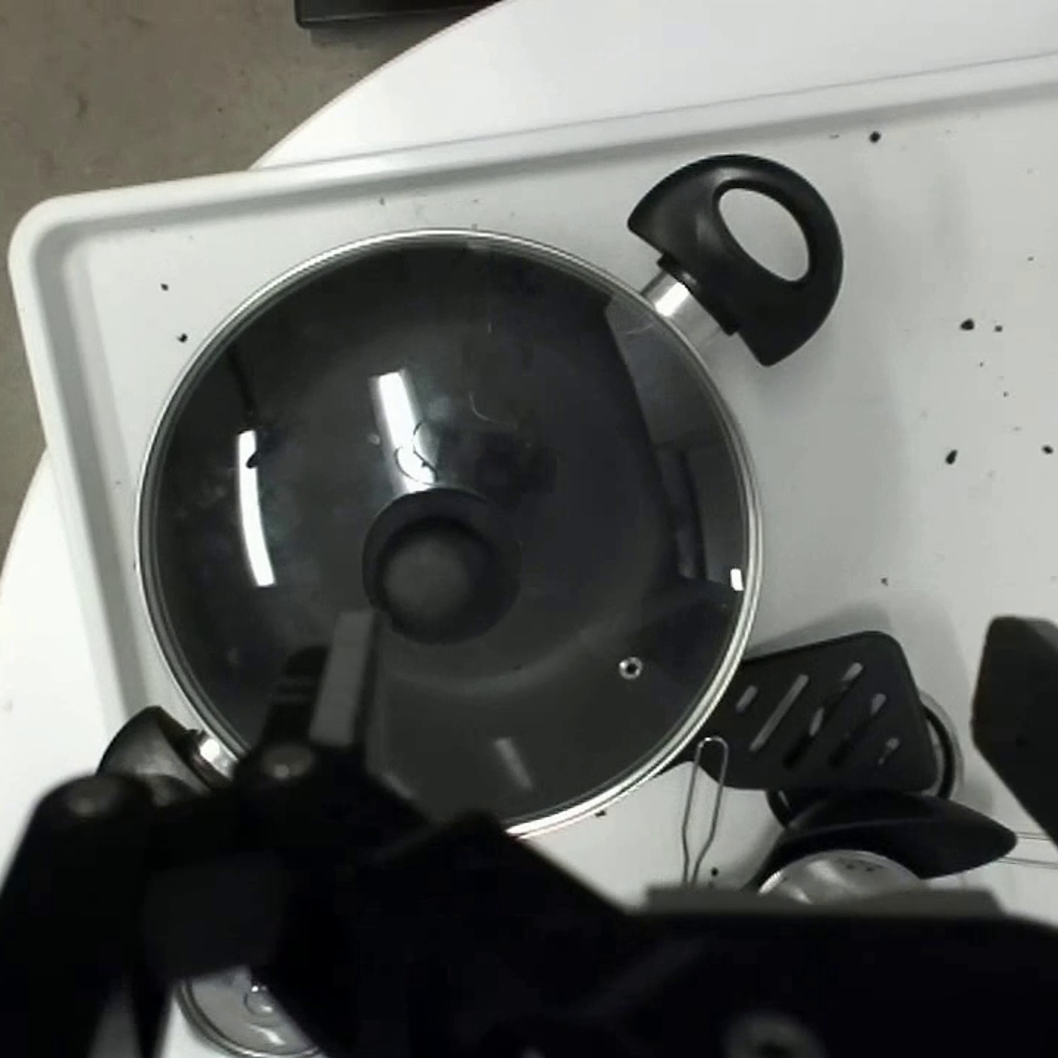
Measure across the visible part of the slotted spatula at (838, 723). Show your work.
True size ≈ 10.9 cm
Endpoints: (699, 753), (928, 705)
Size in the image = √((928 − 699)² + (753 − 705)²) = 234 px
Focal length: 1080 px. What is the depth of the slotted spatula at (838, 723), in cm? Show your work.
Depth = focal length × true size / size in the image = 1080 × 10.9 / 234 = 50.3 cm
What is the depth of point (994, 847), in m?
0.489
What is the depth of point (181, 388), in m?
0.446
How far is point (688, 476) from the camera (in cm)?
45.2
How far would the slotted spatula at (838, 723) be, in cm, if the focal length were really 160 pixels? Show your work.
Depth = focal length × true size / size in the image = 160 × 10.9 / 234 = 7.5 cm
